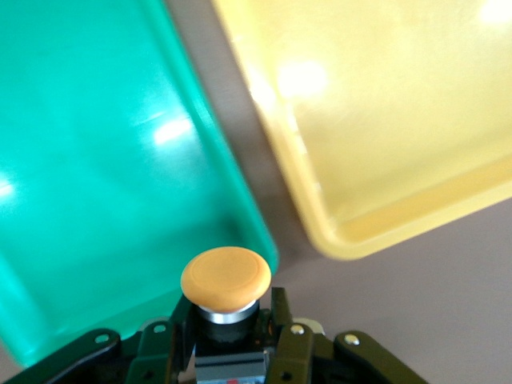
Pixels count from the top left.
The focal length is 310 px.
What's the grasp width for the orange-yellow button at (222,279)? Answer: About 1.6in, judging by the image.
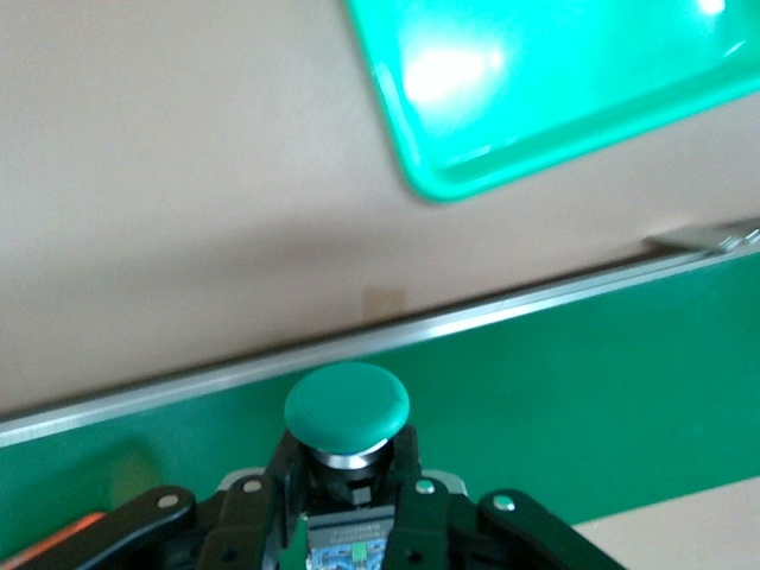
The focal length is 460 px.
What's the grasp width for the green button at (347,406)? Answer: About 1.5in, judging by the image.
